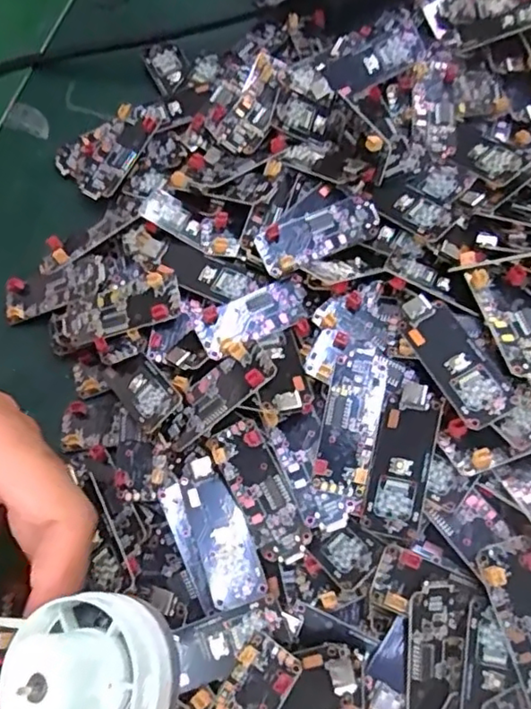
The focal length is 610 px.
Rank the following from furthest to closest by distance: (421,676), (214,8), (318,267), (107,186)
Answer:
1. (214,8)
2. (107,186)
3. (318,267)
4. (421,676)

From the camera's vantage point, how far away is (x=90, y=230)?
0.878 ft

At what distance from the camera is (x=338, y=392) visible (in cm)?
21.5

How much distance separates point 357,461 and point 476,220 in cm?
11.4

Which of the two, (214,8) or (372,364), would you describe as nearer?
(372,364)

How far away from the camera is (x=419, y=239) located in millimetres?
242

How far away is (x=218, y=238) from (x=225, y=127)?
0.184ft

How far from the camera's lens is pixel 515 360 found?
0.20 metres

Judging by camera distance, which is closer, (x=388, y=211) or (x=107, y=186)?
(x=388, y=211)

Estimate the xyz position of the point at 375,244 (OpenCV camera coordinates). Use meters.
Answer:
(0.044, -0.044, 0.248)

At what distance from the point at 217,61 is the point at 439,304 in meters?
0.17

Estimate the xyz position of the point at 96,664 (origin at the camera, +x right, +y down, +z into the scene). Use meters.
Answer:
(-0.038, 0.070, 0.136)

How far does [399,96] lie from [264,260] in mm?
105

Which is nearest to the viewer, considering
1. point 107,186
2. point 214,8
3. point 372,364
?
point 372,364

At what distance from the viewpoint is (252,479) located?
8.49 inches

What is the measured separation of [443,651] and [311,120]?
0.716 feet

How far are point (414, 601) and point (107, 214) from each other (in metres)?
0.20

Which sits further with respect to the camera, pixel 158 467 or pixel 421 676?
pixel 158 467

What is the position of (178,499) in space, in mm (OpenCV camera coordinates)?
(-31, 52, 219)

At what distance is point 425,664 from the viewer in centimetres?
18.5

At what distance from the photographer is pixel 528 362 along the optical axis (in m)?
0.20

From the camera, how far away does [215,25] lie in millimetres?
314

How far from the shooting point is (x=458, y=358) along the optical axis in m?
0.21
